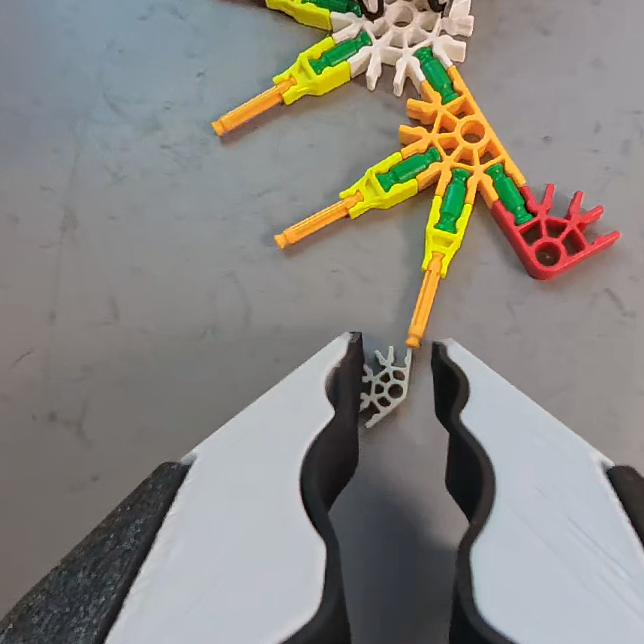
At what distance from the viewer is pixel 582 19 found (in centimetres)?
17.1

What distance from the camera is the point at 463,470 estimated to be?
100mm

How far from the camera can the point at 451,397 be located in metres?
0.123

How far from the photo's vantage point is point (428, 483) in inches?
5.77

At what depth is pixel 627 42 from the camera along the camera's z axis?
0.550ft

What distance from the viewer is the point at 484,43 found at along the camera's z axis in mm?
175

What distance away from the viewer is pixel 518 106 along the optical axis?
16.8 cm

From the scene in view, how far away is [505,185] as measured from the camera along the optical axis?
15.8 centimetres

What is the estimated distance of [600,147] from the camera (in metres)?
0.161
